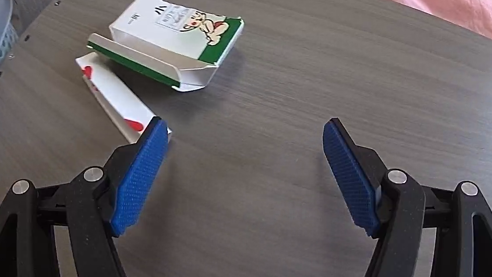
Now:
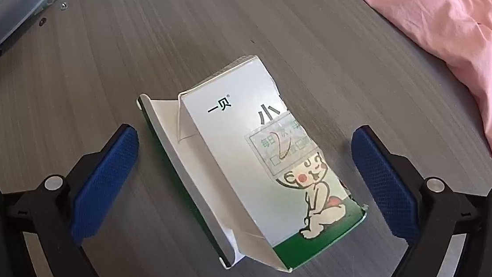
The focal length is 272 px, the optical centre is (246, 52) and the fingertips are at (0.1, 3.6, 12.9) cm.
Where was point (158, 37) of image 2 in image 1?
[86, 32]
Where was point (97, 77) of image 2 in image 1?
[56, 73]
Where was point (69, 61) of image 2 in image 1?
[32, 79]
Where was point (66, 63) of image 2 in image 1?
[30, 82]
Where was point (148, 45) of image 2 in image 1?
[81, 38]
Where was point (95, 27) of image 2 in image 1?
[41, 51]
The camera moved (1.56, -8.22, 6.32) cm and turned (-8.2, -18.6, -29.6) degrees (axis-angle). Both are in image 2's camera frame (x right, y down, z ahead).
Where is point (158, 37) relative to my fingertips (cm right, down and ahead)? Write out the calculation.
In image 1: (86, 32)
Lens distortion: too large to triangulate
Estimated depth ~ 15.0 cm
Right of the camera = (x - centre x) * depth / focal length = (158 - 246) * 15.0 / 272 = -4.9 cm
Down from the camera = (y - centre y) * depth / focal length = (37 - 52) * 15.0 / 272 = -0.8 cm
From the fingertips = (right, down, depth) - fingertips = (-4.9, -0.8, 15.0) - (0.1, 3.6, 12.9) = (-5.0, -4.4, 2.1) cm
Between the fingers? no
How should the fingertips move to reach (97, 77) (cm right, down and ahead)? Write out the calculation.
In image 1: (56, 73)
Lens distortion: too large to triangulate
Estimated depth ~ 13.7 cm
Right of the camera ~ -8.4 cm
Down from the camera ~ 1.4 cm
From the fingertips = (right, down, depth) - fingertips = (-8.4, 1.4, 13.7) - (0.1, 3.6, 12.9) = (-8.5, -2.2, 0.8) cm
Between the fingers? no
